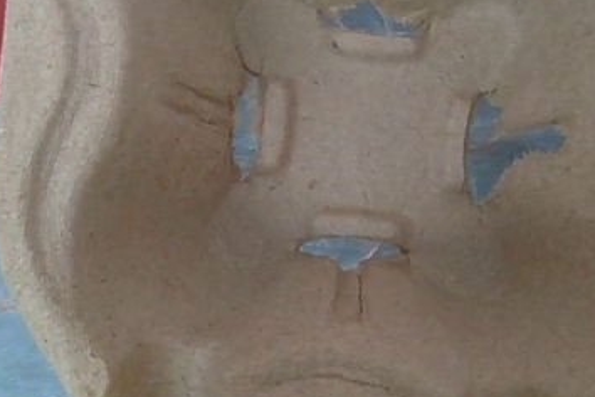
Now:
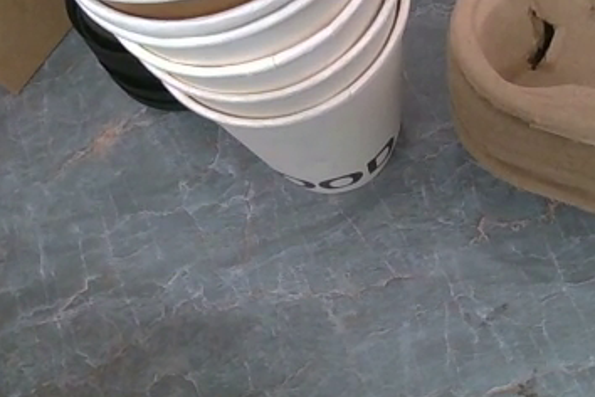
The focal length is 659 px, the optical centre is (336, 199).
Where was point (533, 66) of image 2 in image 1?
out of view
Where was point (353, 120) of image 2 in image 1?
out of view
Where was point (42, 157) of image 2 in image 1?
out of view
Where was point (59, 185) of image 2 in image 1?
out of view
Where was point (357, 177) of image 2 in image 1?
out of view
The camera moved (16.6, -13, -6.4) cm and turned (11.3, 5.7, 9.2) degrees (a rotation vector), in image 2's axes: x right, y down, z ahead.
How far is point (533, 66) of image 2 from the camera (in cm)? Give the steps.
In image 1: out of view, so can't triangulate
Depth by eye ≈ 24.7 cm
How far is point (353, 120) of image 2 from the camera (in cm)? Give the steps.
In image 1: out of view, so can't triangulate
Depth by eye ≈ 21.9 cm
